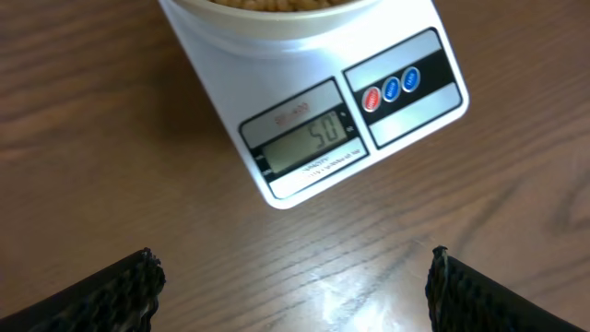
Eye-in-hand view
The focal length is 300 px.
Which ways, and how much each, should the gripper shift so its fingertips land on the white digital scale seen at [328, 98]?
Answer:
The arm brings its fingertips to the white digital scale seen at [328, 98] by translating the gripper 2 cm right, 3 cm up and 12 cm forward.
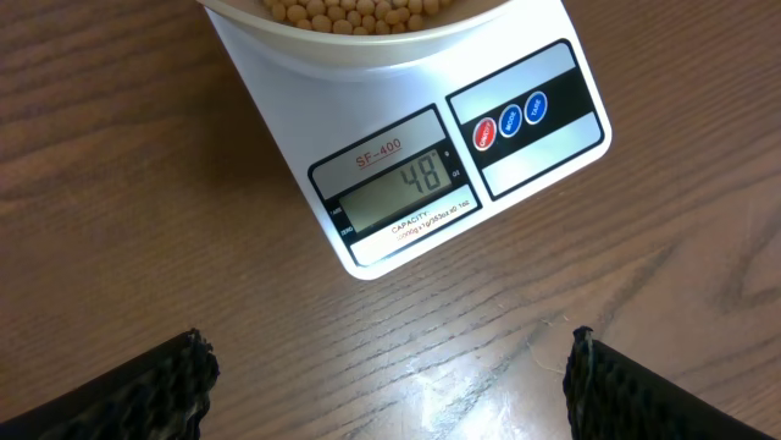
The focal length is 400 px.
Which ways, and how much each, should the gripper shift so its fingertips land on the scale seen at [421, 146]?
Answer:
The arm brings its fingertips to the scale seen at [421, 146] by translating the gripper 1 cm right, 2 cm up and 11 cm forward.
